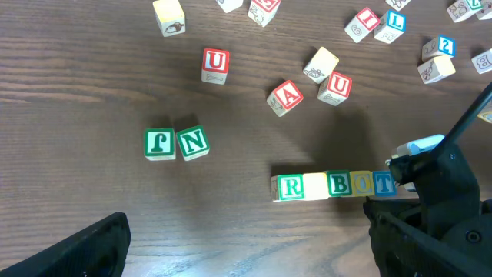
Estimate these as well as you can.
[request] Which side of the yellow block at column 361, row 177 is its near side to the gripper, right or left, as the camera sees it?
[reply] Left.
[request] After trading the spots of the yellow block at column 361, row 177 and the green cube at column 159, row 145, which way would the green cube at column 159, row 145 have moved in the picture, right or left?
[reply] Right.
[request] Viewed in portrait after an anticlockwise quarter-turn, does the green cube at column 159, row 145 lie toward the top or bottom?
[reply] Bottom.
